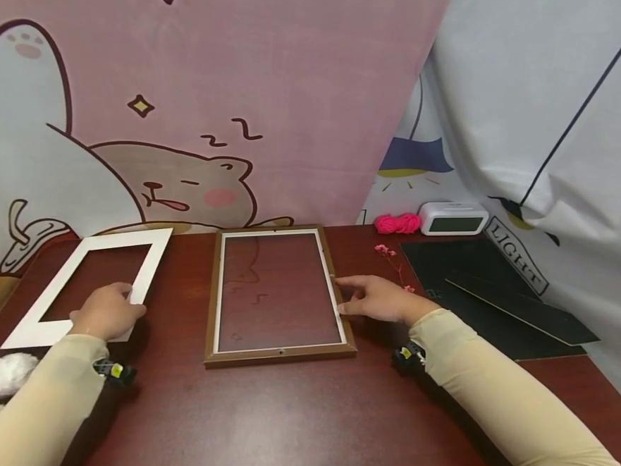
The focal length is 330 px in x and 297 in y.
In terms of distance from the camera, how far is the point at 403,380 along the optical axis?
0.53 metres

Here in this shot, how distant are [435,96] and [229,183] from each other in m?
0.40

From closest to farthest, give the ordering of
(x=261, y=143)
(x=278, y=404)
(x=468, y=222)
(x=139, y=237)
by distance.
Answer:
1. (x=278, y=404)
2. (x=261, y=143)
3. (x=139, y=237)
4. (x=468, y=222)

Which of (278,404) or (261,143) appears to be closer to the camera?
(278,404)

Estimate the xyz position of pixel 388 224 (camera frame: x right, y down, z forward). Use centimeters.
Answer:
(17.5, -2.1, 76.4)

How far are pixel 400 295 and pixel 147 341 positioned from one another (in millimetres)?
412

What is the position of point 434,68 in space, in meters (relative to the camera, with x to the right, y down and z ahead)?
(0.195, -0.288, 0.537)

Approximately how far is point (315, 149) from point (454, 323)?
37.5 centimetres

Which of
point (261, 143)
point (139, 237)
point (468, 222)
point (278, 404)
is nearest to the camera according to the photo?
point (278, 404)

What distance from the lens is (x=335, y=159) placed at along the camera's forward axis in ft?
2.03

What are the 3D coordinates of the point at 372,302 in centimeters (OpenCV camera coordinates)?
(9.3, 11.8, 51.7)

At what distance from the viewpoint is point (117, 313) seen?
0.45 m

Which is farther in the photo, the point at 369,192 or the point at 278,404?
the point at 369,192

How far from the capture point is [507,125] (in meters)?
0.54

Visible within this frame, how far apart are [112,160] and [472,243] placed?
782mm

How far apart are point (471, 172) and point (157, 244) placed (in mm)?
664

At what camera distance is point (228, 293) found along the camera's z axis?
0.97 meters

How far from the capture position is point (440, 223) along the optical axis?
0.76 meters

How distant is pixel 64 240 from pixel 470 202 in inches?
35.87

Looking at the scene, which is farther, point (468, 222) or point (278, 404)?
point (468, 222)

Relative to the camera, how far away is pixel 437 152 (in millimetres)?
646

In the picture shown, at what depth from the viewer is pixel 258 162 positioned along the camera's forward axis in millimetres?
607

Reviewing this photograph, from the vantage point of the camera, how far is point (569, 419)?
376 millimetres
